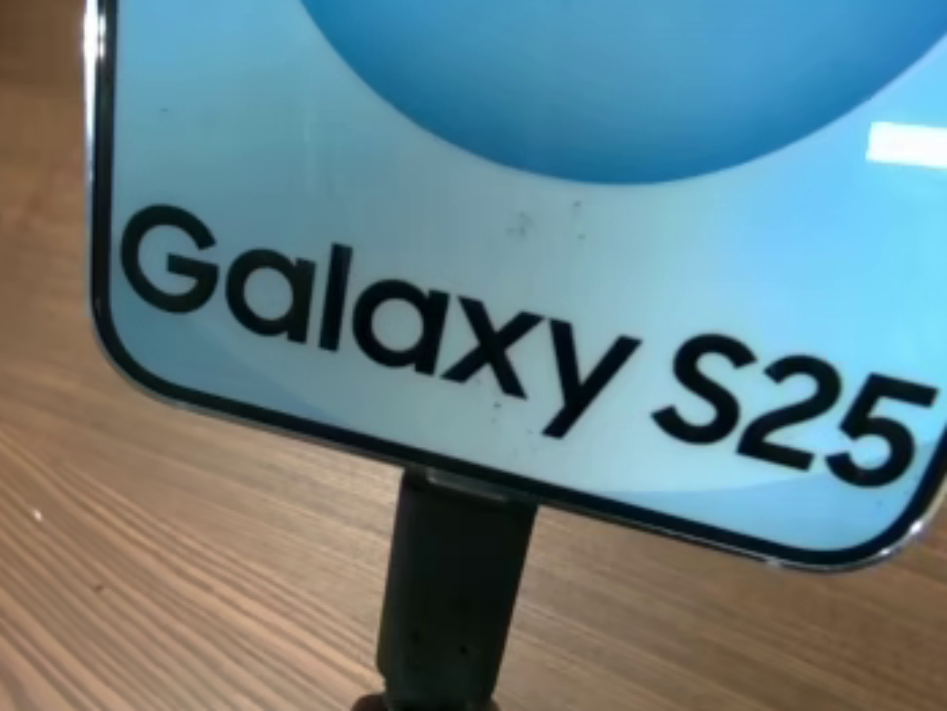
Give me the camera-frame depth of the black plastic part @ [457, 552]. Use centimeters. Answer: From the viewpoint of this photo, the black plastic part @ [457, 552] is 7.9 cm away.
